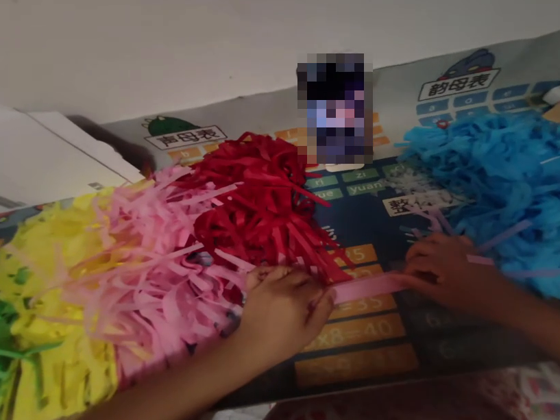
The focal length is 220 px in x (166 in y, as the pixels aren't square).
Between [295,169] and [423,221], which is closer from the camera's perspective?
[423,221]

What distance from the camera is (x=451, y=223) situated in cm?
26.2

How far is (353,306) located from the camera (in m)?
0.262

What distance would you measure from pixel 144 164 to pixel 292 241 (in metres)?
0.365

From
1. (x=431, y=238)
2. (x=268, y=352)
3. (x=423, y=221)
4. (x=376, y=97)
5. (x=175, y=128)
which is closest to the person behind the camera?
(x=268, y=352)

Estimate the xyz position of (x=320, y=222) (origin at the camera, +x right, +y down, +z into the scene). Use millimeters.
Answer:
(63, 25, 326)

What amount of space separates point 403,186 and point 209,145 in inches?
14.43

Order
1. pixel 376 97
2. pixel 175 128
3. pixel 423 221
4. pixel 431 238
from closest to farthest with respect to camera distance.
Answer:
1. pixel 431 238
2. pixel 423 221
3. pixel 376 97
4. pixel 175 128

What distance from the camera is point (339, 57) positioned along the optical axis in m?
0.246

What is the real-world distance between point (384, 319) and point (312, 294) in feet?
0.346

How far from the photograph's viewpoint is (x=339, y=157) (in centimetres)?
37.7

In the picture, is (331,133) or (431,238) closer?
(431,238)

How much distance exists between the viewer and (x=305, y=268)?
0.293 metres

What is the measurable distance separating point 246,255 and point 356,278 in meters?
0.157

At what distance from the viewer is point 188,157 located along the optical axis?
0.465 metres

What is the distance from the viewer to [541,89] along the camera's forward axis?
294 millimetres

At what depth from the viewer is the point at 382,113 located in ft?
1.216

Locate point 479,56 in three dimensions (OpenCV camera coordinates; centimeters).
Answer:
(29.1, -30.1, 26.1)

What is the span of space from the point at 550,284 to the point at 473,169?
0.699 feet

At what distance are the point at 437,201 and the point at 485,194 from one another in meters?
0.065

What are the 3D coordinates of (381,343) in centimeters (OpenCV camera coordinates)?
(11.9, 20.7, 23.8)

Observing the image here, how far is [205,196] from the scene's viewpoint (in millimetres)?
361

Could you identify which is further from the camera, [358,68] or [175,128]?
[175,128]
